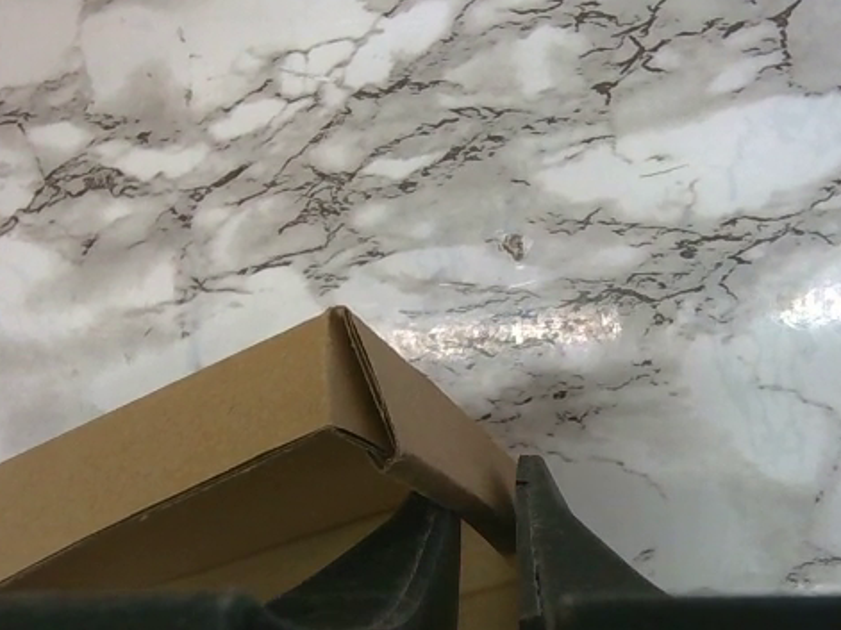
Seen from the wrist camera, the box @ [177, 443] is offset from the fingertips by 4.4 centimetres left.
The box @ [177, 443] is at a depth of 10.1 centimetres.
